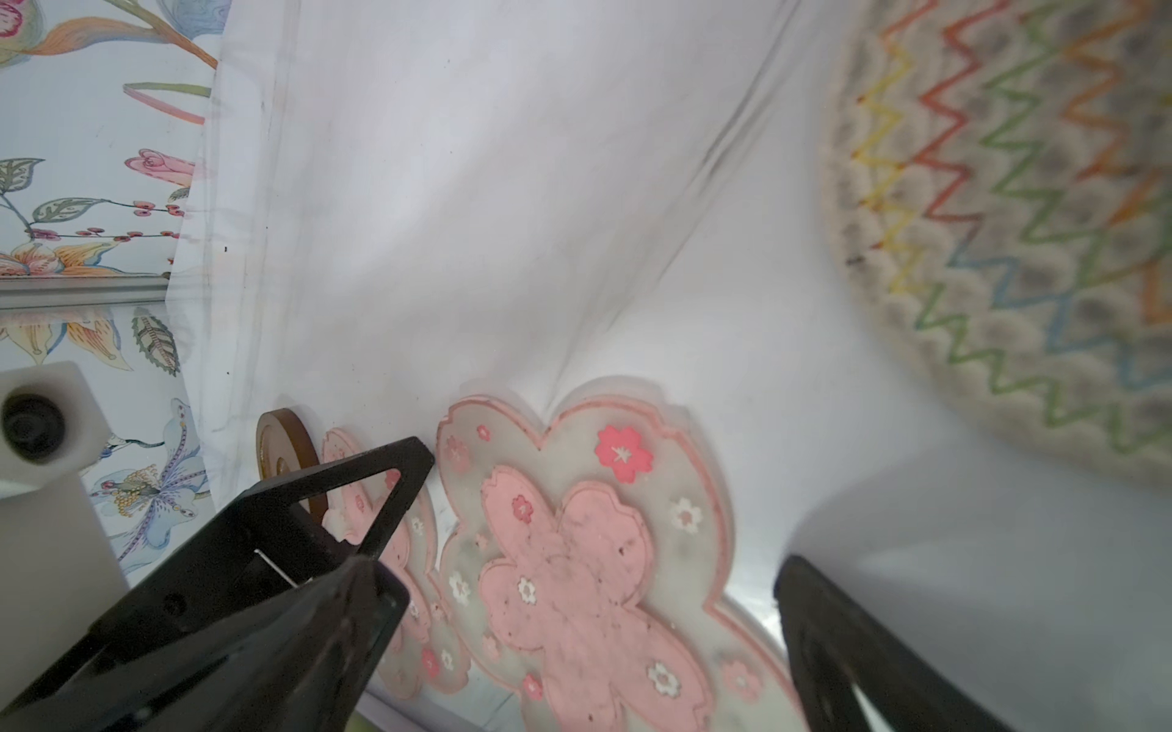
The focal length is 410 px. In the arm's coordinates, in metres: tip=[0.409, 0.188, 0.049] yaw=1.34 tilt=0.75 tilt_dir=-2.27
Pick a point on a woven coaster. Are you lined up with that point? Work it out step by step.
Woven coaster: pixel (998, 158)
Going straight down, the gripper lands at: (641, 513)
Gap right in the image ~ 0.064 m
Gap up in the image ~ 0.082 m
Image right, in the arm's axes = (cos(yaw), sin(yaw)) = (cos(1.34), sin(1.34)) = (0.229, 0.973)
Image up, in the arm's axes = (-sin(yaw), cos(yaw)) = (-0.973, 0.229)
Move = gap right * image right + gap up * image up = 0.064 * (0.229, 0.973) + 0.082 * (-0.973, 0.229) = (-0.065, 0.081) m
Target = tip + move = (0.409, 0.188) + (-0.065, 0.081) = (0.344, 0.269) m
Distance to move = sqrt((-0.065)**2 + 0.081**2) = 0.104 m
Lined up (within 0.02 m)? 0.104 >= 0.02, so no
